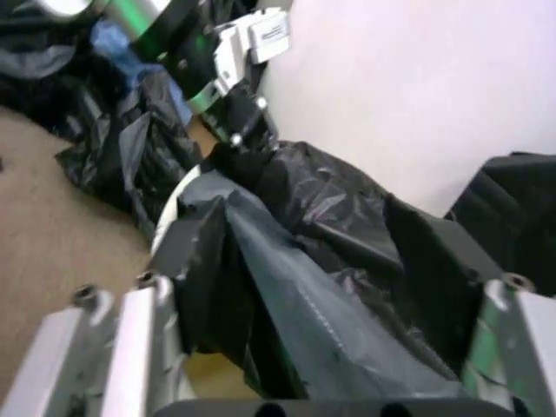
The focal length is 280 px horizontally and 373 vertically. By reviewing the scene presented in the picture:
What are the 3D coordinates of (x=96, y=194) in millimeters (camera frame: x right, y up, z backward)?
(-364, 27, -575)

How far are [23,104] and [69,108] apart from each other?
0.286ft

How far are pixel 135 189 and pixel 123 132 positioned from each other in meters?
0.09

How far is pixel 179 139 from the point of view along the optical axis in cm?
58.2

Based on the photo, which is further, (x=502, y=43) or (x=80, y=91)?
(x=80, y=91)

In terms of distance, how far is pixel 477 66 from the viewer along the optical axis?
1.524ft

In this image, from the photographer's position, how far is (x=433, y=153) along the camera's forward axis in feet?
1.67

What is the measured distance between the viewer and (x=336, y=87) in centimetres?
68.9

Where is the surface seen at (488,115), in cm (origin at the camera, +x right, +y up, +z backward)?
(34.4, 11.5, -44.8)

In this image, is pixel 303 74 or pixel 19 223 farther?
pixel 303 74

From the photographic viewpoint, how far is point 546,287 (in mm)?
358

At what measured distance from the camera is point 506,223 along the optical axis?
0.39 metres

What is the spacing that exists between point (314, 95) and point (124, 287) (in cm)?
55.7

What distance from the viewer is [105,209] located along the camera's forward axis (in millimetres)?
610

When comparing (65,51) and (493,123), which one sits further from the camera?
(65,51)

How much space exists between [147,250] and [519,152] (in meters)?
0.68

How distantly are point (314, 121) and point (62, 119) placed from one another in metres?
0.60

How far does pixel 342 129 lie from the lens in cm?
66.5

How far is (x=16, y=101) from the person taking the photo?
2.003ft

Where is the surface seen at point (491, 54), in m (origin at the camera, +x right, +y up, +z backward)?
(0.351, 0.191, -0.451)

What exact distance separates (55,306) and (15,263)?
8.6 cm
